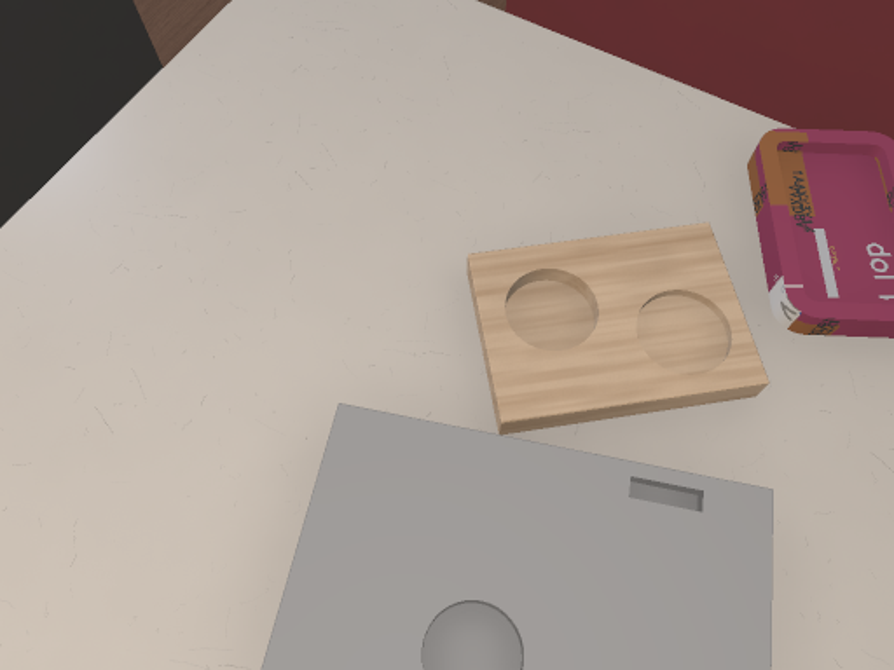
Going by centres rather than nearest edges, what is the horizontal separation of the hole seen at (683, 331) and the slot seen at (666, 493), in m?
0.078 meters
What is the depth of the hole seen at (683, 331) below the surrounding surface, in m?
0.005 meters
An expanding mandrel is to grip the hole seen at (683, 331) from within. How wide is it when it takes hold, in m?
0.042 meters
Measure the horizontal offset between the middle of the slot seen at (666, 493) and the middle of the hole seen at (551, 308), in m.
0.094 meters
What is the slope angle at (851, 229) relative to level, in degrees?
0°
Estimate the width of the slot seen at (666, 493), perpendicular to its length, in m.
0.008 meters
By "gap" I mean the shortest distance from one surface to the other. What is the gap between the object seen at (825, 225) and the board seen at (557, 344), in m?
0.022 meters
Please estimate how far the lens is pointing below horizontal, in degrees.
64°
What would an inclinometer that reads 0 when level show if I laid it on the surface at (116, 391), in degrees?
0°
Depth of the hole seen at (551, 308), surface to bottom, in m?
0.011 meters
